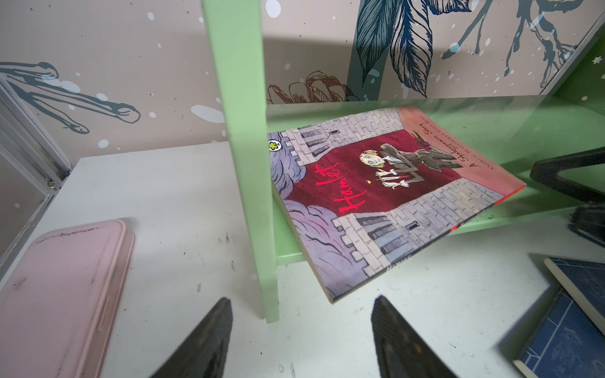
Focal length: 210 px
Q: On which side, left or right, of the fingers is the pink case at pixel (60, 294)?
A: It's left for the pink case at pixel (60, 294).
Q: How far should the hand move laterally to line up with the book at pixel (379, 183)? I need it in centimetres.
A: For the book at pixel (379, 183): 6.1cm to the right.
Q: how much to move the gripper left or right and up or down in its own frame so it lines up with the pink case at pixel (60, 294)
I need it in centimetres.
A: To line the gripper up with the pink case at pixel (60, 294) in its own frame, it should move 22.1cm to the left and 8.4cm down.
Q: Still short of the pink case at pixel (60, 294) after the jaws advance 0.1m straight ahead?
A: No.
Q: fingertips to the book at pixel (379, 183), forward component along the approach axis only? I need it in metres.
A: About 0.087m, forward only.
